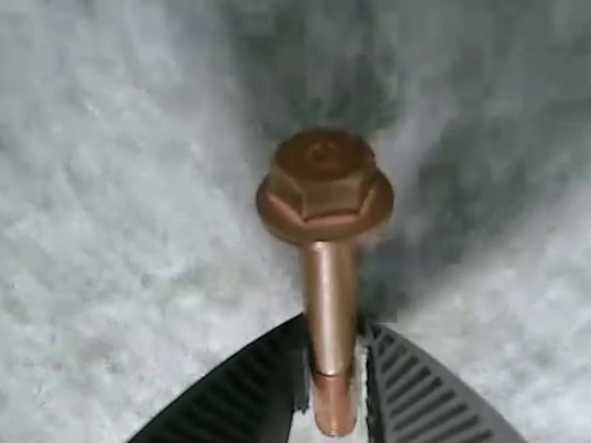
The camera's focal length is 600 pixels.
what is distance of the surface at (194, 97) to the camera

Around 0.112 meters.

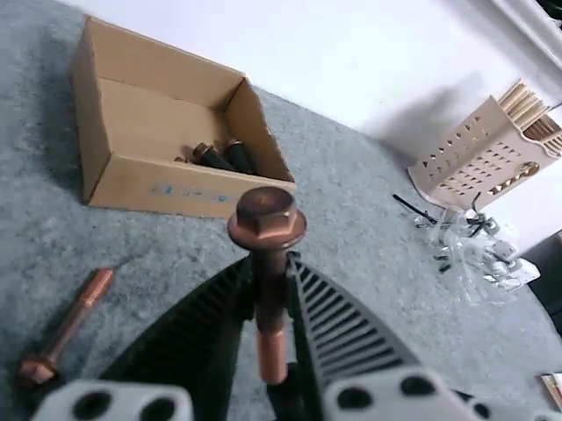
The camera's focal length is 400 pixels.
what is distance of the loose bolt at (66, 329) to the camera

Around 0.199 meters.

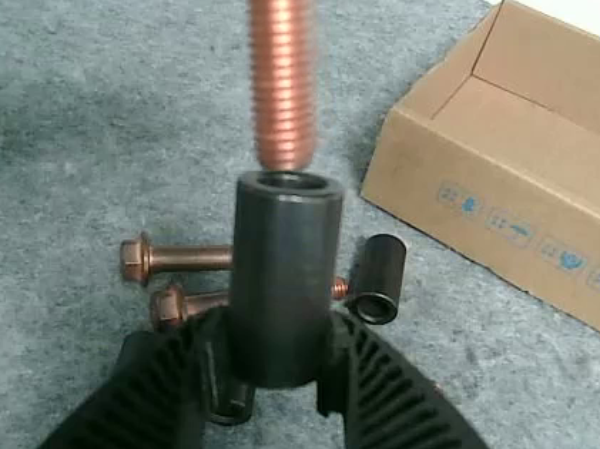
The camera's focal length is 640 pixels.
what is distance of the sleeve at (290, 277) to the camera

Around 0.106 meters.

